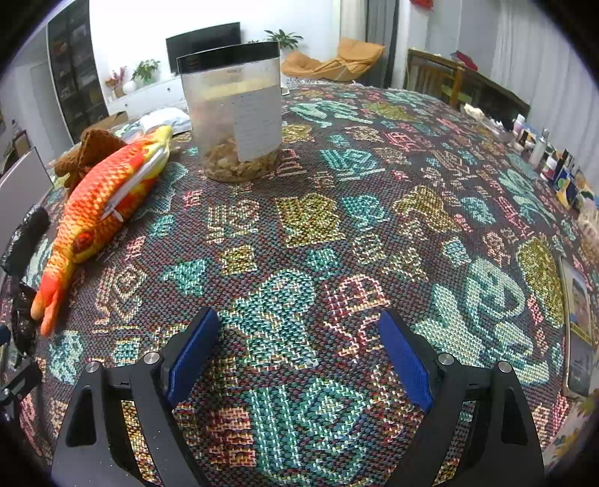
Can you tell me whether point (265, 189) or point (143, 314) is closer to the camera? Point (143, 314)
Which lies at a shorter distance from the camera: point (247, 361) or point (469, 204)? Point (247, 361)
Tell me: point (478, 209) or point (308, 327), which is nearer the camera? Point (308, 327)
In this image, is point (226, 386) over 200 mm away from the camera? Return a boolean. False
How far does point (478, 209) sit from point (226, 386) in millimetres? Approximately 252 mm
